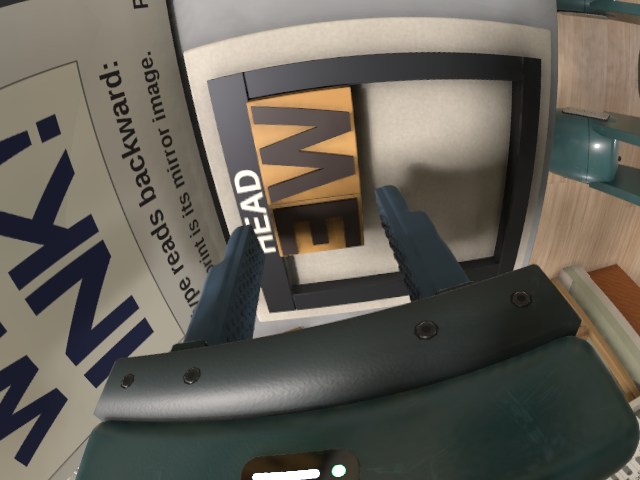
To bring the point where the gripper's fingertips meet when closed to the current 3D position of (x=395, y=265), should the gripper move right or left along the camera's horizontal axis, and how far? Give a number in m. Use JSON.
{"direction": "right", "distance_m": 0.054}

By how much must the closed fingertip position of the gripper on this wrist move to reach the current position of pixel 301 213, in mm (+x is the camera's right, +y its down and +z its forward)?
(-9, -6, 20)

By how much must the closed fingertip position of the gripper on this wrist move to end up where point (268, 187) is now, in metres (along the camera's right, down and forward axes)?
(-0.025, -0.019, 0.012)

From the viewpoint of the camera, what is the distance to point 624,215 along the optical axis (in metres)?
1.214

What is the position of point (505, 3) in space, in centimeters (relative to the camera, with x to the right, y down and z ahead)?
(12.0, -15.2, 14.5)

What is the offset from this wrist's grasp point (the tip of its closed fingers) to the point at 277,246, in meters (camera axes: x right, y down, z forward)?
(-0.025, 0.012, 0.045)

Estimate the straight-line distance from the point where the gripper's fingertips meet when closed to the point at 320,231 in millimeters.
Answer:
26

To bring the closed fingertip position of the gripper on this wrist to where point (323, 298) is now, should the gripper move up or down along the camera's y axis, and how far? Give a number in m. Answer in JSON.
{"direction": "down", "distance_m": 0.048}

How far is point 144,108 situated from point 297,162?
3.60 inches

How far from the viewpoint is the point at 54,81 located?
0.100m

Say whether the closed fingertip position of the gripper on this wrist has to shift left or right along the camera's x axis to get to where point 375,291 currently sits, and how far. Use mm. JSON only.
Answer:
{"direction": "right", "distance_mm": 40}

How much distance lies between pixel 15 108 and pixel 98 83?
0.149 feet

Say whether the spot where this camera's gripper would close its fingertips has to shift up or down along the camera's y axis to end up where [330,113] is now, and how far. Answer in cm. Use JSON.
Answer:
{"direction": "up", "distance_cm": 5.2}

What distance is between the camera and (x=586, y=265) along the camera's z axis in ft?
4.529

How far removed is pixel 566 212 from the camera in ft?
3.924

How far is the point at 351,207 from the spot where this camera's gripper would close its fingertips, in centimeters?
2.8

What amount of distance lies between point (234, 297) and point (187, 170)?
0.111 m

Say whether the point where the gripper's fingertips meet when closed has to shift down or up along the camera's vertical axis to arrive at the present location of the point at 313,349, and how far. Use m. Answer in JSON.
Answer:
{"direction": "down", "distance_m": 0.029}

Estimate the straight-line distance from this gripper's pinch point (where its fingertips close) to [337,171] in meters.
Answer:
0.030

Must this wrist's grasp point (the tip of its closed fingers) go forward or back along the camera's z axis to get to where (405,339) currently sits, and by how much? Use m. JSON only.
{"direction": "back", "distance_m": 0.095}
